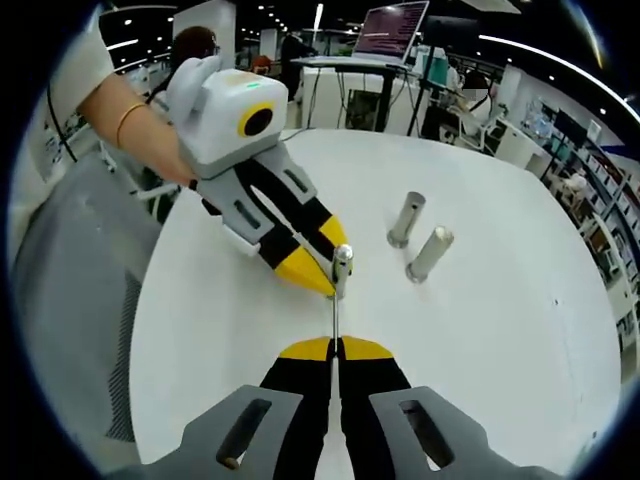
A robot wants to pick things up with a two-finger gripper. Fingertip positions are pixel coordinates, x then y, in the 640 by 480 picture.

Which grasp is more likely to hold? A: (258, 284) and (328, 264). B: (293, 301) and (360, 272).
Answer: B

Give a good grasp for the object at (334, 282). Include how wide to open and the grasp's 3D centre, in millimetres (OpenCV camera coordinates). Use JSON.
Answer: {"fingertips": [[319, 261], [354, 305]], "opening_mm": 45, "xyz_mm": [4, 29, 156]}

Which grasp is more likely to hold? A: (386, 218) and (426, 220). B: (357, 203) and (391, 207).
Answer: A

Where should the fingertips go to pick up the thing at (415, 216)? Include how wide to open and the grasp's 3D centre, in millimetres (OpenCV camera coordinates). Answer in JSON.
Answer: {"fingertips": [[389, 210], [424, 228]], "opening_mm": 41, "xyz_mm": [80, -25, 210]}

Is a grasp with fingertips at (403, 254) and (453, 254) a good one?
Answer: Yes

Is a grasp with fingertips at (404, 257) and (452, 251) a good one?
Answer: Yes

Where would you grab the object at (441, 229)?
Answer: [[413, 241], [447, 267]]

